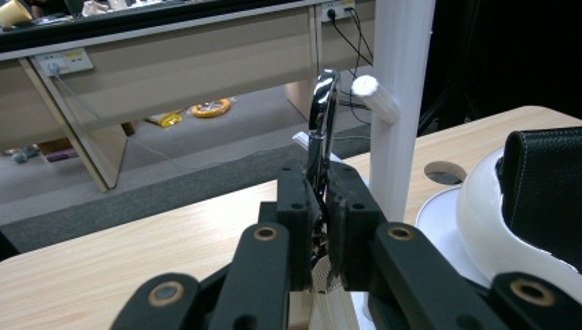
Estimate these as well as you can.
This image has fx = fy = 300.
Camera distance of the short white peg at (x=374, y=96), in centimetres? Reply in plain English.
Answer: The short white peg at (x=374, y=96) has a depth from the camera of 8.6 centimetres.
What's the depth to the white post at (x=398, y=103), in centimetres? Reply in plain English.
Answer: The white post at (x=398, y=103) has a depth from the camera of 11.8 centimetres.
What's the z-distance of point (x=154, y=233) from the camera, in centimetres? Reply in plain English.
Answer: Point (x=154, y=233) sits 33.3 centimetres from the camera.
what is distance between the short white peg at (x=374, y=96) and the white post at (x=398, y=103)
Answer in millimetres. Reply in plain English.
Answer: The straight-line distance between the short white peg at (x=374, y=96) and the white post at (x=398, y=103) is 38 millimetres.
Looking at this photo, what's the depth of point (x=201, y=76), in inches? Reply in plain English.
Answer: Point (x=201, y=76) sits 46.1 inches from the camera.
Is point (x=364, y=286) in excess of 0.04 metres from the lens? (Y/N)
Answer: Y
